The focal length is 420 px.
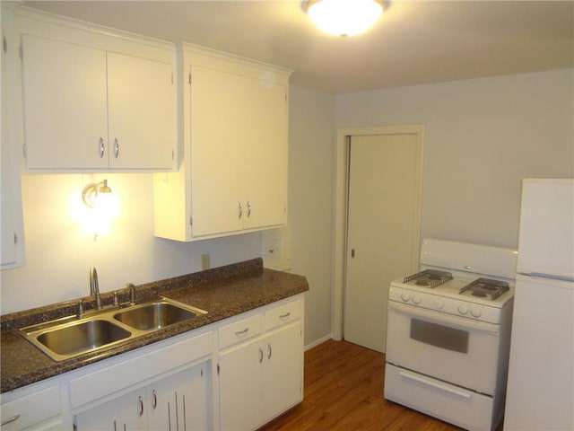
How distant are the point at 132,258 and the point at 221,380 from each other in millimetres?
911

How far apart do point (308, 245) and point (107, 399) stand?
225 cm

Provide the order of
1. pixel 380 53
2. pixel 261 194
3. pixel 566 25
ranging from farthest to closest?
pixel 261 194
pixel 380 53
pixel 566 25

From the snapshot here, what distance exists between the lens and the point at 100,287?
247cm

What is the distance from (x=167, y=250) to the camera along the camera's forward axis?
2.79 m

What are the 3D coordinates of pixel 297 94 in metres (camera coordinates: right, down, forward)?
(0.09, -1.02, 3.57)

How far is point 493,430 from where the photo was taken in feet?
9.08

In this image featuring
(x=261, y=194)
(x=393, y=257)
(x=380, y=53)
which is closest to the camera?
(x=380, y=53)

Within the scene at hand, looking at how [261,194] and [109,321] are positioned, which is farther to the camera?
[261,194]

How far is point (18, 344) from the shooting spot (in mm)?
1962

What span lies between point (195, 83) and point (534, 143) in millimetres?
2354

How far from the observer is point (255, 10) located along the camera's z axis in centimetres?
180

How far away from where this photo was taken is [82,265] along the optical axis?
238cm

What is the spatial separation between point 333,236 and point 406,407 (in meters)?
1.63

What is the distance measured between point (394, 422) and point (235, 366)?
1259mm

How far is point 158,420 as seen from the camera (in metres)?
2.22

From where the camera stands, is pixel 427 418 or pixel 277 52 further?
pixel 427 418

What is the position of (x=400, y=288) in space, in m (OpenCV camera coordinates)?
(0.81, 0.52, 3.02)

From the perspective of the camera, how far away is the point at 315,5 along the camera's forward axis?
1673 millimetres

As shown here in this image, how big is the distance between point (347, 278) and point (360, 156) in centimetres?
119

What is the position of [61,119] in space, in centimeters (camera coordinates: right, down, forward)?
(-106, -45, 199)

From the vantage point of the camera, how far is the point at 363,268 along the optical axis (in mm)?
4027

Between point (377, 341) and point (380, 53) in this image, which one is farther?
point (377, 341)
